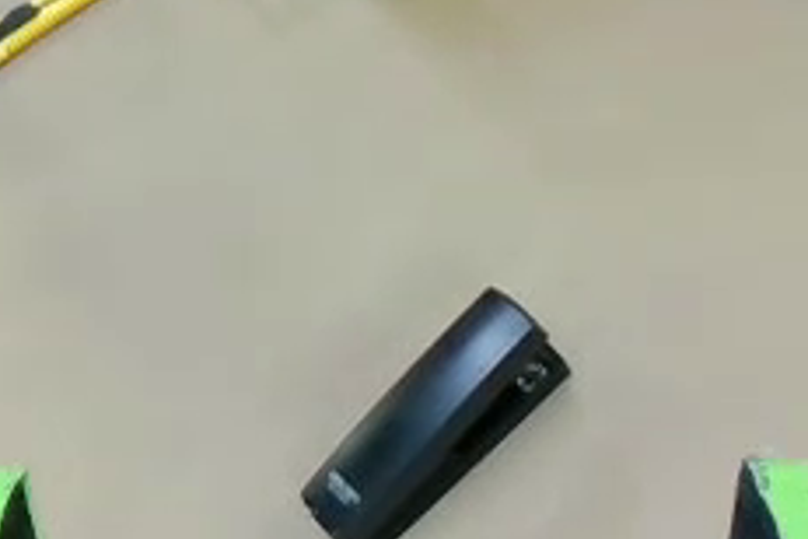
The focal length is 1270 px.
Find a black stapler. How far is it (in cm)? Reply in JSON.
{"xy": [494, 365], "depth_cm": 47.3}
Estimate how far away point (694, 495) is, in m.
0.472
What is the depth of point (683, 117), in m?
0.581
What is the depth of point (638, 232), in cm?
55.0
